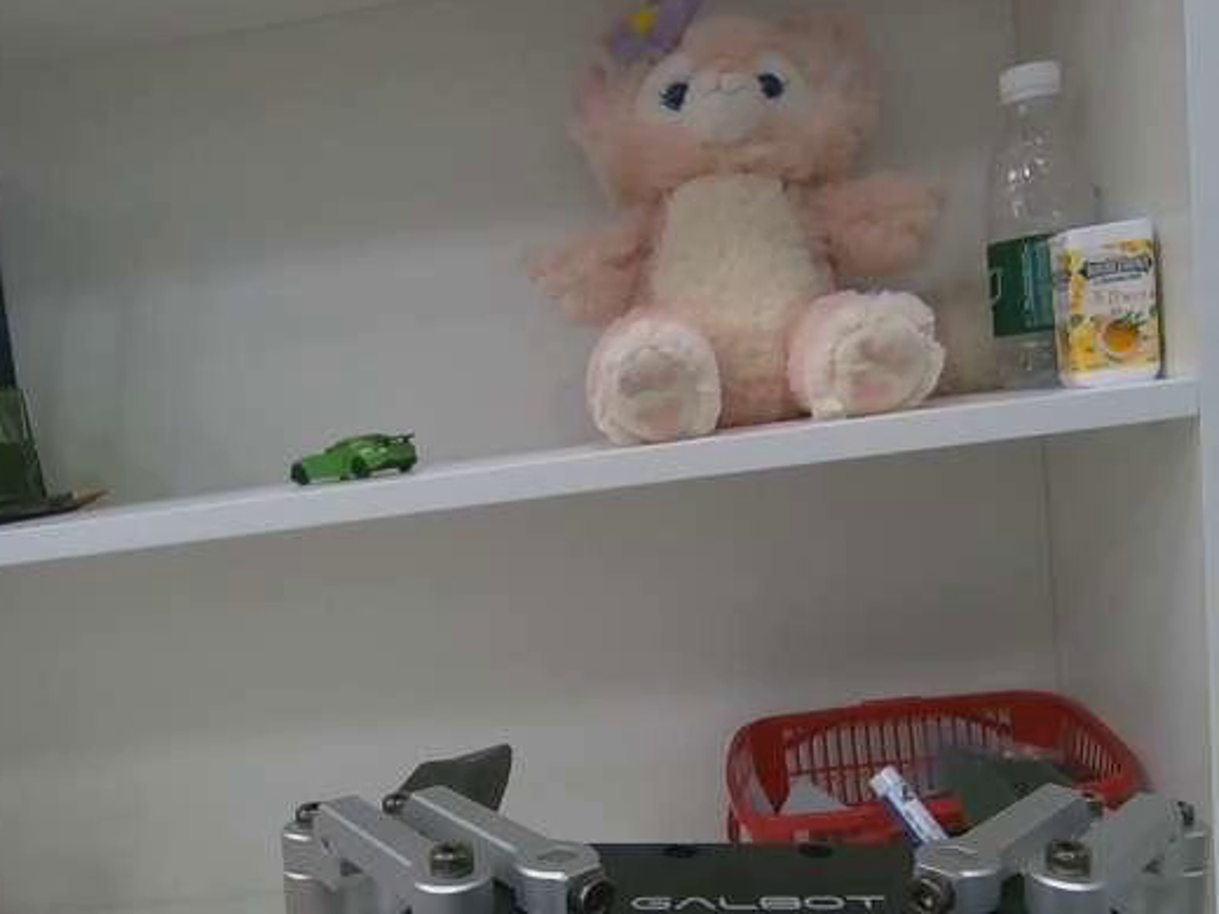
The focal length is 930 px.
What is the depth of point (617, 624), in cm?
71.8
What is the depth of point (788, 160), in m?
0.55
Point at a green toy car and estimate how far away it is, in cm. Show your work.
Pixel: (355, 458)
Endpoints: (292, 466), (415, 450)
Span in the image = sqrt((415 - 292)^2 + (466 - 450)^2) = 124 px
Actual span: about 7.7 cm
Depth = focal length * actual span / span in the image = 930 * 7.7 / 124 = 57.8 cm
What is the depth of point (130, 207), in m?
0.69
